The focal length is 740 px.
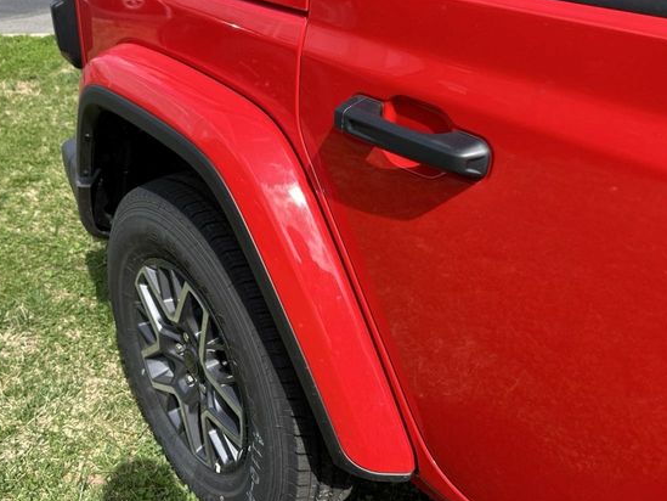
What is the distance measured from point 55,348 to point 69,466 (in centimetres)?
64

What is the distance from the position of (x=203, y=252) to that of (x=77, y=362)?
1.21 m

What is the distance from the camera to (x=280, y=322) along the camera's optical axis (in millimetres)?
1508

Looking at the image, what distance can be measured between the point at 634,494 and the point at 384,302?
52 centimetres

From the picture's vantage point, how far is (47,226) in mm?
3665

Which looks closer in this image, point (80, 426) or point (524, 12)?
point (524, 12)

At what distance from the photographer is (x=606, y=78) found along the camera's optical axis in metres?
1.00

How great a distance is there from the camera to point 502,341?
124cm

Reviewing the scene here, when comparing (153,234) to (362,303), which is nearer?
(362,303)

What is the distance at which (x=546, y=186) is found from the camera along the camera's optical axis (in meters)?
1.09

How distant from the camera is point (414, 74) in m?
1.21

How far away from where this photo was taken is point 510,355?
1.23 metres

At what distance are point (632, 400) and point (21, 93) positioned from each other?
18.1ft

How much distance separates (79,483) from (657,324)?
1794 mm

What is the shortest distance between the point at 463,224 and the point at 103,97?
1.19 meters

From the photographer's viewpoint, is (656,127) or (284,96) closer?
(656,127)

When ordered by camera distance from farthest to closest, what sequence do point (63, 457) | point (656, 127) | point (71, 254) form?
1. point (71, 254)
2. point (63, 457)
3. point (656, 127)

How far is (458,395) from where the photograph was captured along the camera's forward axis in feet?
4.45

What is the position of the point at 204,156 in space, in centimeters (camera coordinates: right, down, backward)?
(-28, -20, -158)

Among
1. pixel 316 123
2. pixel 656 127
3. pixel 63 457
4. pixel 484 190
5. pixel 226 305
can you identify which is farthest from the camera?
pixel 63 457

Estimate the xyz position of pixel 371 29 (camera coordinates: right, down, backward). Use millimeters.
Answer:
(64, -379, -1274)

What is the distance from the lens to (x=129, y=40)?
201cm

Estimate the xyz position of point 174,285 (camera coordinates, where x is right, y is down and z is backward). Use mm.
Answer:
(-432, 94, -1984)
